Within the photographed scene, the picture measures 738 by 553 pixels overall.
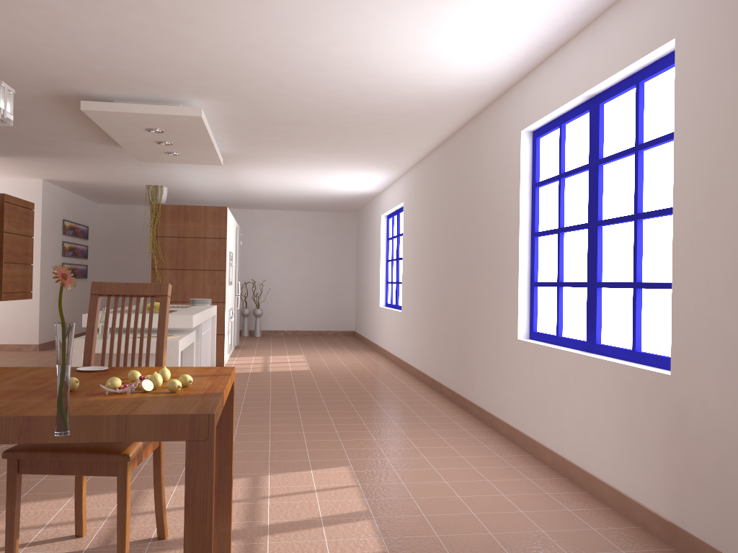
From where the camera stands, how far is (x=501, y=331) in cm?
470

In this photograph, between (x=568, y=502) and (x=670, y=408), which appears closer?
(x=670, y=408)

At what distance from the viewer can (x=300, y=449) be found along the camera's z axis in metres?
4.09

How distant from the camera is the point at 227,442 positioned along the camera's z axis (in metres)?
2.45

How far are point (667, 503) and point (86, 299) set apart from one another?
10992mm

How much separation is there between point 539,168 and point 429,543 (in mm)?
2666

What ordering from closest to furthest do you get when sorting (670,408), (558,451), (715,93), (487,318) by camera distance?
(715,93), (670,408), (558,451), (487,318)

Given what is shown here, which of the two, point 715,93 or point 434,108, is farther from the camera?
point 434,108

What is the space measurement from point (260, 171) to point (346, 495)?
19.0 ft

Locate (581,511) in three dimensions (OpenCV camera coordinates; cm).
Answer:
(102, 113, 306)

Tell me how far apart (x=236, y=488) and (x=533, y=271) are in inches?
93.6

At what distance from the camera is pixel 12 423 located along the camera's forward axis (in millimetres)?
1543

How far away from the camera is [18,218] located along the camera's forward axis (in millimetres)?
7497

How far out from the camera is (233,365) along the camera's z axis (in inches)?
319

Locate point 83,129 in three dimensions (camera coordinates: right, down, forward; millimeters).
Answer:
(-2732, -1409, 6110)

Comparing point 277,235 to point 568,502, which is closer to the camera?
point 568,502

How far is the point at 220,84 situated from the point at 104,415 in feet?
11.6

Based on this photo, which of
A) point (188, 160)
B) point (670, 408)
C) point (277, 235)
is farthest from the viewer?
point (277, 235)

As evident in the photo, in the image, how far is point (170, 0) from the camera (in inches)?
128

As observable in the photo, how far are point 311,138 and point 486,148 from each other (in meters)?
1.98

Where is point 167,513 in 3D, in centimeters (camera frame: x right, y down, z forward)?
(-92, 109, 293)

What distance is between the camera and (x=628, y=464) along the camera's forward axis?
3.00 metres

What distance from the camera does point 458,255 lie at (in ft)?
19.1
